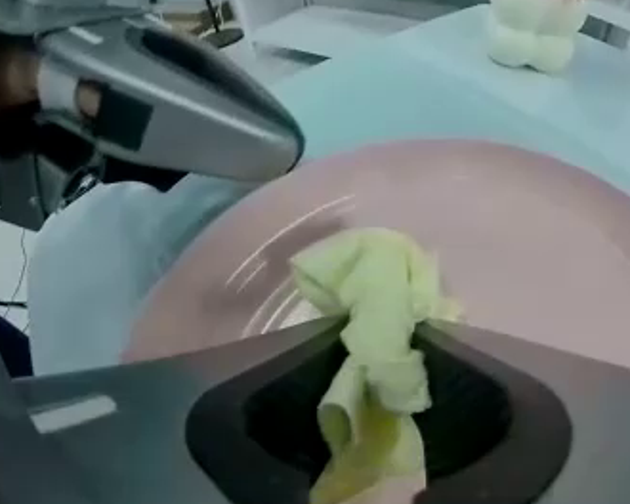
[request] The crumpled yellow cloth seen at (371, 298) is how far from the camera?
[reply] roughly 0.103m
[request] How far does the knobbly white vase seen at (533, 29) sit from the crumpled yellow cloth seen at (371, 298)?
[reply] roughly 0.271m
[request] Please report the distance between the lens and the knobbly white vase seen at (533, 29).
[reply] roughly 0.154m
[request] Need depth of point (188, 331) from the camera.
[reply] roughly 0.123m
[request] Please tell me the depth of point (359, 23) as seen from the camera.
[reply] roughly 1.324m
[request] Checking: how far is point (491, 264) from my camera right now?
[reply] roughly 0.125m
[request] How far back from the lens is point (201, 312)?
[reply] roughly 0.126m
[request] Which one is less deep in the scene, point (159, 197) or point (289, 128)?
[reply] point (289, 128)
